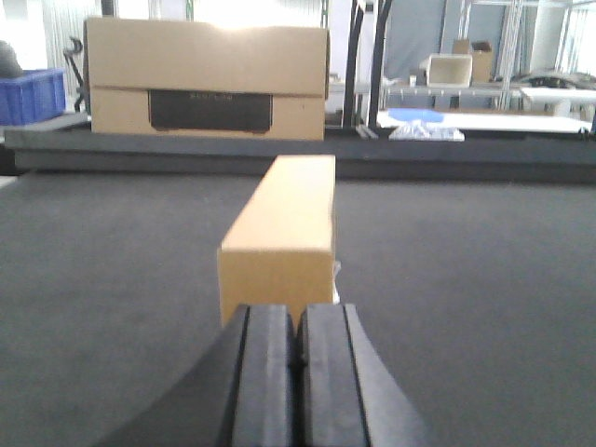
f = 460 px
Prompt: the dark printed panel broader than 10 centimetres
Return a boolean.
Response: False

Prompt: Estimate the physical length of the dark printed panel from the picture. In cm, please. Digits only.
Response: 25

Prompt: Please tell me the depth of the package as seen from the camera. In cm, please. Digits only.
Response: 23

